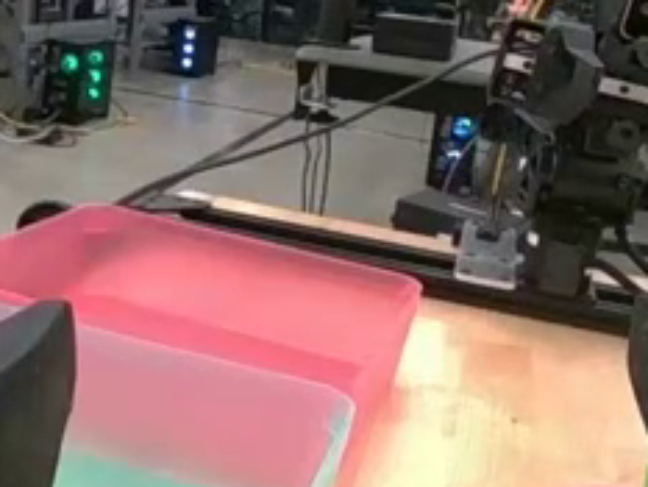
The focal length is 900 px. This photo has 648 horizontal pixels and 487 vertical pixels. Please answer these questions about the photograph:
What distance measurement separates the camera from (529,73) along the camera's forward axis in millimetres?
577

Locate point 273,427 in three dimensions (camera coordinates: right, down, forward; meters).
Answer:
(-0.025, 0.087, 0.439)

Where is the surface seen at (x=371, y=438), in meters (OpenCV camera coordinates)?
(0.026, 0.109, 0.523)

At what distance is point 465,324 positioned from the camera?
713mm

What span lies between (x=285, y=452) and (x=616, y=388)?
0.29 meters

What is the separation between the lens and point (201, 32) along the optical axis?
5.39m

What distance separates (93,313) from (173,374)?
0.673 ft

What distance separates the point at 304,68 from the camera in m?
1.25

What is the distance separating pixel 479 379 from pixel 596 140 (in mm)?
208

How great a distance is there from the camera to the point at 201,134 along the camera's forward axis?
473.6cm

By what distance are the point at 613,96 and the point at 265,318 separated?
271mm

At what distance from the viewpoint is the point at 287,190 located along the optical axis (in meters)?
3.81

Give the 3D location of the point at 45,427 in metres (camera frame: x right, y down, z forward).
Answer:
(-0.030, 0.019, 0.096)

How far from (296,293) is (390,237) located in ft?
0.86

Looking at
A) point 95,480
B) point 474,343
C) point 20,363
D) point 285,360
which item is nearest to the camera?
point 20,363

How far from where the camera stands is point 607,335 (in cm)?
72.8

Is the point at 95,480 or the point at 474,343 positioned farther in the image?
the point at 474,343

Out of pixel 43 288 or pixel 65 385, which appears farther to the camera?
pixel 43 288

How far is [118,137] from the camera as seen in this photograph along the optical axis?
4.46 meters

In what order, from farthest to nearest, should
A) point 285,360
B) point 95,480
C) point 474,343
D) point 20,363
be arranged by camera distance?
point 474,343 → point 285,360 → point 95,480 → point 20,363

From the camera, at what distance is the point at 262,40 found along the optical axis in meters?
5.57

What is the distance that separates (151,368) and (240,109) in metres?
4.74

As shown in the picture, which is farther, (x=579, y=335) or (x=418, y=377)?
(x=579, y=335)
